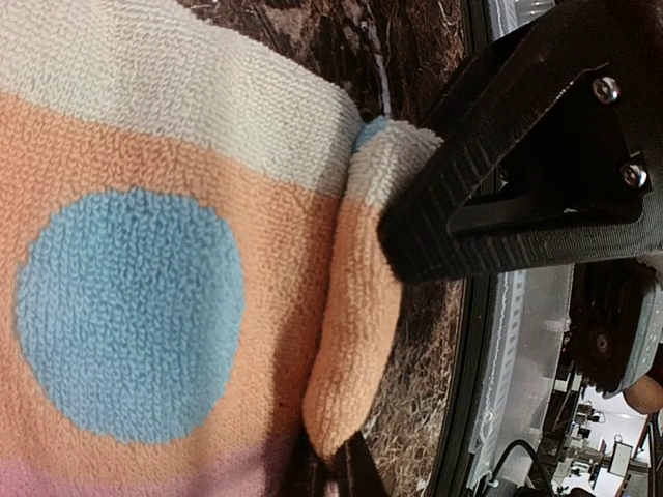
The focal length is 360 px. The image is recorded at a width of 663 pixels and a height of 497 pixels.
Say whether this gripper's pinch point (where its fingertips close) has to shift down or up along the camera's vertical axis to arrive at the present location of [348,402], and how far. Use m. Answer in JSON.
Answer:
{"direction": "up", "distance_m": 0.019}

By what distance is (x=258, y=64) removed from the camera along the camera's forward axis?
7.0 centimetres

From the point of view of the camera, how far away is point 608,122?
0.205 ft

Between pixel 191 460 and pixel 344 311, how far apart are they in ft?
0.15

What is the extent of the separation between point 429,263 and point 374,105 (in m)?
0.07

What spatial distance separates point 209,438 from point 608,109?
0.12 meters

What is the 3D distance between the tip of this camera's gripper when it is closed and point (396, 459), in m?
0.08

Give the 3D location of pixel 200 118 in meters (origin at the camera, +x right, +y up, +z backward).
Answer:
(-0.023, 0.025, -0.061)

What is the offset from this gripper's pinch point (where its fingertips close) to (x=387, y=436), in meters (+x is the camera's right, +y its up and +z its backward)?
(0.027, -0.030, -0.051)

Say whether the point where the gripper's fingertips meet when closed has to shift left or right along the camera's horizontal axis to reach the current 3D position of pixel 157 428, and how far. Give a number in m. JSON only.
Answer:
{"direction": "left", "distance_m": 0.033}

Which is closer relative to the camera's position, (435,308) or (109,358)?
(109,358)

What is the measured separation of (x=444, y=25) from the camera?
0.16m

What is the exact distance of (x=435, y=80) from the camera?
14.9 cm

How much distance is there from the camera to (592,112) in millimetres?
64

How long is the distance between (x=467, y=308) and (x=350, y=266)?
136mm

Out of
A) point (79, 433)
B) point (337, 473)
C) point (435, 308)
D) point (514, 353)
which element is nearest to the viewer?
point (79, 433)

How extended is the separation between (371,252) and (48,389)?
71mm

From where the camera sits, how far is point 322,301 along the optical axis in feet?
0.28

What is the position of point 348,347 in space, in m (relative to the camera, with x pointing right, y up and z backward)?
(0.006, -0.022, -0.077)

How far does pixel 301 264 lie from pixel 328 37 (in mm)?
75

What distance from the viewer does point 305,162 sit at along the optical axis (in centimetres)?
8.3

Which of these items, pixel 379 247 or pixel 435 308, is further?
pixel 435 308

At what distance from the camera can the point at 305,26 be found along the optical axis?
95mm

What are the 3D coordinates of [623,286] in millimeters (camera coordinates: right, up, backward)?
(110, -13, -97)

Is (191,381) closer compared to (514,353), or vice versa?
(191,381)

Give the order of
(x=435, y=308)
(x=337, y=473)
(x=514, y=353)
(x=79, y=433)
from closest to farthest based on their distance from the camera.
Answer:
(x=79, y=433)
(x=337, y=473)
(x=435, y=308)
(x=514, y=353)

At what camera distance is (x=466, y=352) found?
0.20m
